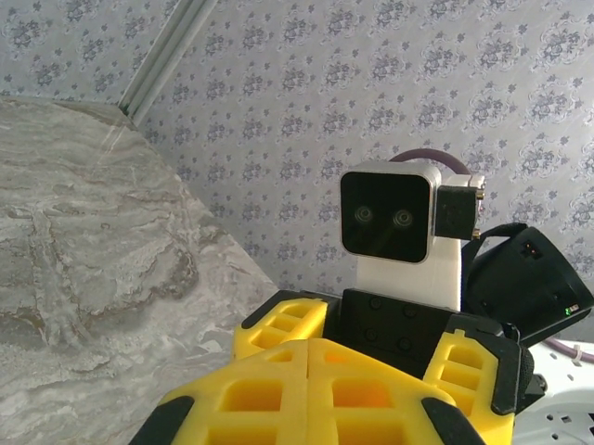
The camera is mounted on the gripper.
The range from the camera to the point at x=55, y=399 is 35.3 centimetres.
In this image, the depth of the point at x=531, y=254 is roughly 20.8 centimetres.
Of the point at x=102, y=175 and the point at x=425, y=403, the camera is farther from the point at x=102, y=175.
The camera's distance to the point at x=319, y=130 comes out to 67.3 centimetres.
